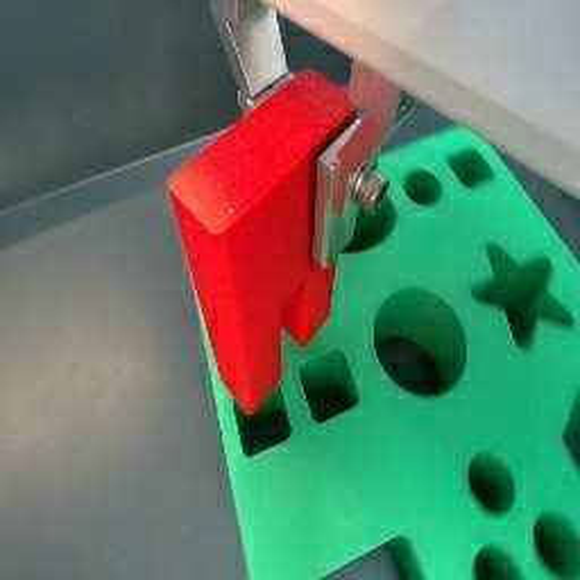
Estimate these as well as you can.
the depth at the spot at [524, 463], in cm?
Maybe 17.3cm.
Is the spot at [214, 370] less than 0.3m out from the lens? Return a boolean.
True
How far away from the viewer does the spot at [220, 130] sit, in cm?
It's 36.2cm away.
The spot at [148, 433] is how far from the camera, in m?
About 0.238m.
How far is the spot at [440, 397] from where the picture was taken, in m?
Estimated at 0.188m.
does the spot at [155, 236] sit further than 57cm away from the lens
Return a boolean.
False
